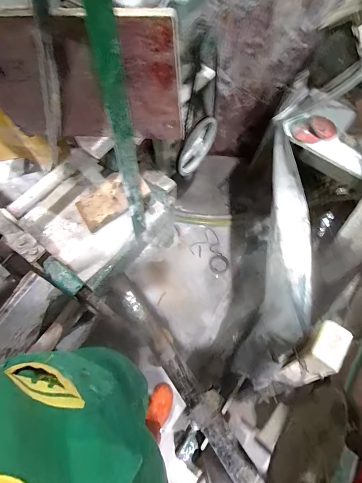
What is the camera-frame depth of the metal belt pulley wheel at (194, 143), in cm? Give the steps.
Edge pixels: (214, 117), (179, 175)
Real span parallel to the image plane ≈ 22.7 cm
Apparent span = √((214 - 179)² + (175 - 117)²) = 68 px
Focal length ≈ 290 px
Distance from the camera = focal length · real span / apparent span = 290 · 22.7 / 68 = 96.8 cm
